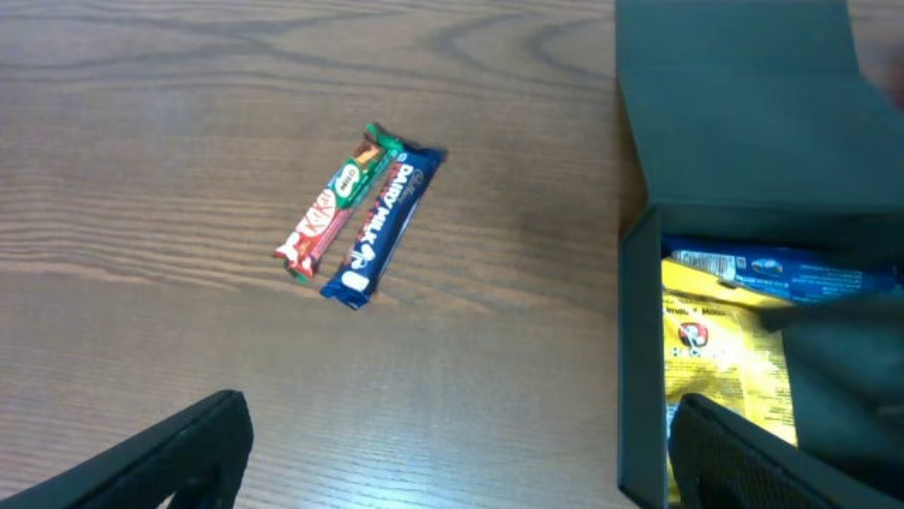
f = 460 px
left or right to line up w/ the blue chocolate bar at (349, 287)? -> left
How far do the fingertips need to slide left or right to match up with the yellow packet at (726, 366) in millimeters? -> 170mm to the right
Forward distance along the approach axis, fingertips to the blue chocolate bar at (349, 287) in millimeters? -> around 233mm
